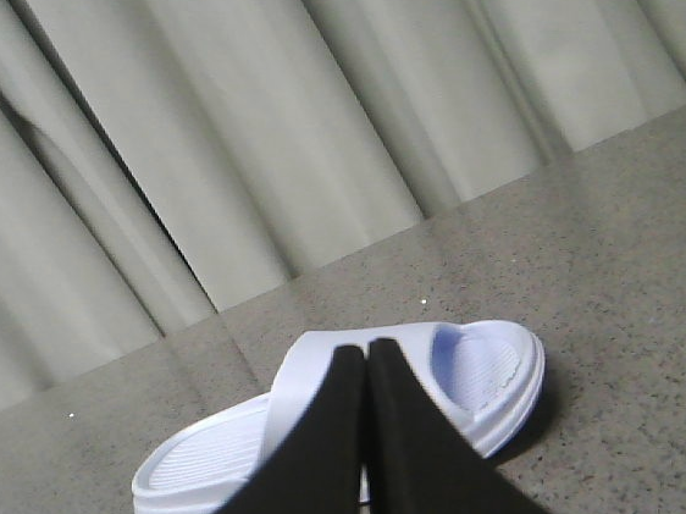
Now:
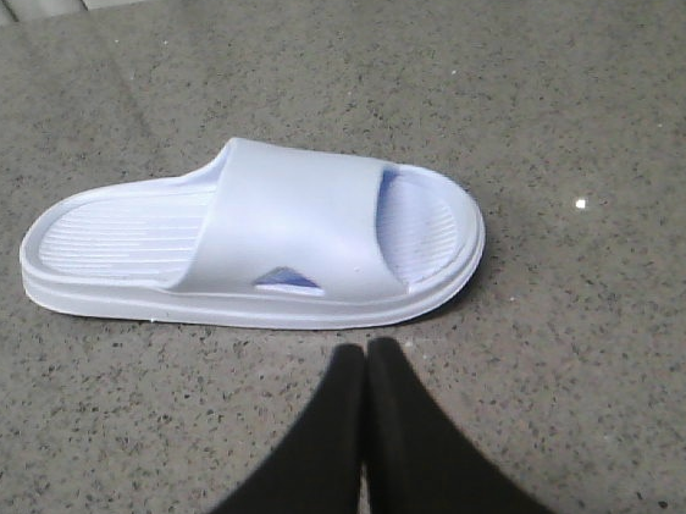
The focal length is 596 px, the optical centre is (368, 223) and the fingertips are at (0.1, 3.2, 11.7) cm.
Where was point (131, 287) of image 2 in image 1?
[219, 484]
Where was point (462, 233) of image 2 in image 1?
[519, 354]
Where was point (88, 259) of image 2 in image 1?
[189, 477]
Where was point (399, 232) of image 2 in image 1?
[468, 382]
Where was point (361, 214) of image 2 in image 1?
[416, 356]
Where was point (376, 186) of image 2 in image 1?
[432, 334]
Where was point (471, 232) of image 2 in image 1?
[528, 350]
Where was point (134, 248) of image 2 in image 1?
[229, 460]
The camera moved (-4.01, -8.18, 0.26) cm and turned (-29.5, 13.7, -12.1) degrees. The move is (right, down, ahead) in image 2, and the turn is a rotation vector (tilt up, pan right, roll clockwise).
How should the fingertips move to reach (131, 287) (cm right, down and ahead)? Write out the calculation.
Match in image 1: (219, 484)
Lens distortion: small
Without the rotation = (219, 484) rotated by (29.5, -13.7, 12.1) degrees = (49, 119)
Parallax in y = 119 - 287 = -168 px
Pixels from centre = 119 - 223 = -104 px
Depth = (focal length * move down - pixels from centre * move ahead) / parallax = (596 * (-8.18) - (-104) * 0.26) / (-168) = (-4875.28 - (-27.04)) / (-168) = -4848.24 / (-168) = 28.9 cm
Right of the camera = (x - centre x) * depth / focal length = (131 - 368) * 28.9 / 596 = -11.5 cm
Down from the camera = (y - centre y) * depth / focal length = (287 - 223) * 28.9 / 596 = 3.1 cm
From the fingertips = (right, down, depth) - fingertips = (-11.5, 3.1, 28.9) - (0.1, 3.2, 11.7) = (-11.6, -0.1, 17.2) cm
Would the fingertips close on that exact spot? no
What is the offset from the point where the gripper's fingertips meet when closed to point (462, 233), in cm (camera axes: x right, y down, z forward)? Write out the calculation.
Match in image 1: (519, 354)
Lens distortion: small
Without the rotation = (519, 354) rotated by (29.5, -13.7, 12.1) degrees = (375, 55)
Parallax in y = 55 - 233 = -178 px
Pixels from centre = 55 - 223 = -168 px
Depth = (focal length * move down - pixels from centre * move ahead) / parallax = (596 * (-8.18) - (-168) * 0.26) / (-178) = (-4875.28 - (-43.68)) / (-178) = -4831.6 / (-178) = 27.1 cm
Right of the camera = (x - centre x) * depth / focal length = (462 - 368) * 27.1 / 596 = 4.3 cm
Down from the camera = (y - centre y) * depth / focal length = (233 - 223) * 27.1 / 596 = 0.5 cm
From the fingertips = (right, down, depth) - fingertips = (4.3, 0.5, 27.1) - (0.1, 3.2, 11.7) = (4.2, -2.7, 15.4) cm
Would the fingertips close on that exact spot? no
